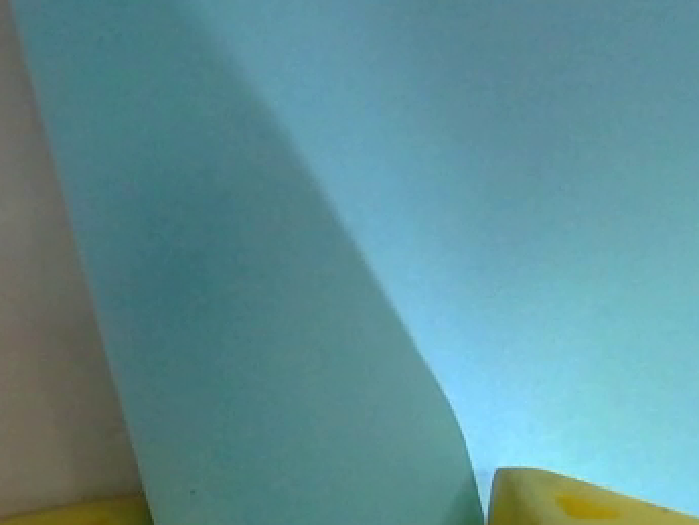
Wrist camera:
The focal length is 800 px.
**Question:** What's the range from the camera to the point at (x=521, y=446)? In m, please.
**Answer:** 0.099 m

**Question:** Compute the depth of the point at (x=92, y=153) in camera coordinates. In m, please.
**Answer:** 0.073 m

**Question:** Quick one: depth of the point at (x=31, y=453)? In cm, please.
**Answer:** 8.3 cm

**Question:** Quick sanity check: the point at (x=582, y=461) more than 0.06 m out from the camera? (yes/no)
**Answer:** Yes

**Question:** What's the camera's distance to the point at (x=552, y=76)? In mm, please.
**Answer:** 87 mm

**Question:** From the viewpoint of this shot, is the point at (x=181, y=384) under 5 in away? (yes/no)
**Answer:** Yes

